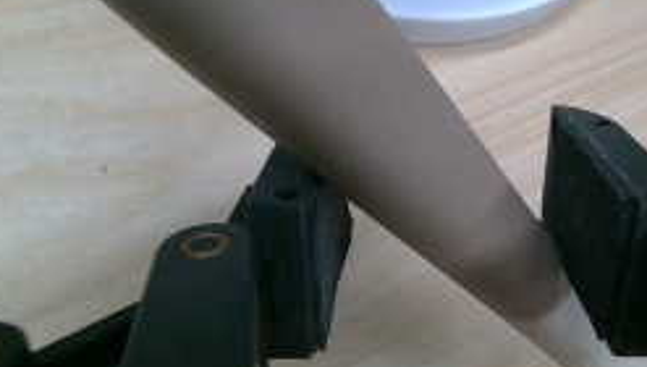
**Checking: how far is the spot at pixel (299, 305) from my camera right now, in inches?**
I'd estimate 3.3 in.

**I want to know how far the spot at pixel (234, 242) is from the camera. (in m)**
Roughly 0.077 m.

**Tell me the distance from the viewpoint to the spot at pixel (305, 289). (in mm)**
It's 82 mm away.

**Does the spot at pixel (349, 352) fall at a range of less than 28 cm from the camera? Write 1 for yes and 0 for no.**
1

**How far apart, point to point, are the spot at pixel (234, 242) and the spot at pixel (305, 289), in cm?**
~1.3 cm

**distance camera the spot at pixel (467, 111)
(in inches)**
It's roughly 6.3 in from the lens.

